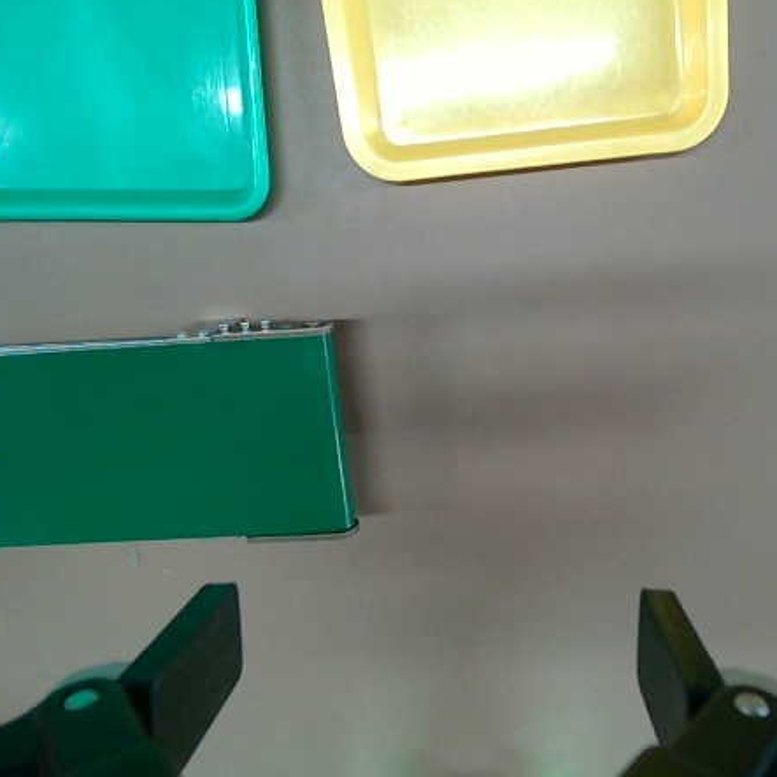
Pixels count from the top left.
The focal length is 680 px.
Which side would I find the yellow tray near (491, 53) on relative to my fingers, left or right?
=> right
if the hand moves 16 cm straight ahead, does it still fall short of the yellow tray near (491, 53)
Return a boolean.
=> true
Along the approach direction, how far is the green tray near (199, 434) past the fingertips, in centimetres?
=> 32.0 cm
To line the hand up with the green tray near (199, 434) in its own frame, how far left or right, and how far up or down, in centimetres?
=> left 19.5 cm; down 3.1 cm
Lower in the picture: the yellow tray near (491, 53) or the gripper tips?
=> the gripper tips
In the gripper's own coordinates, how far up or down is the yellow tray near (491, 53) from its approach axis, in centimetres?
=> up 23.7 cm
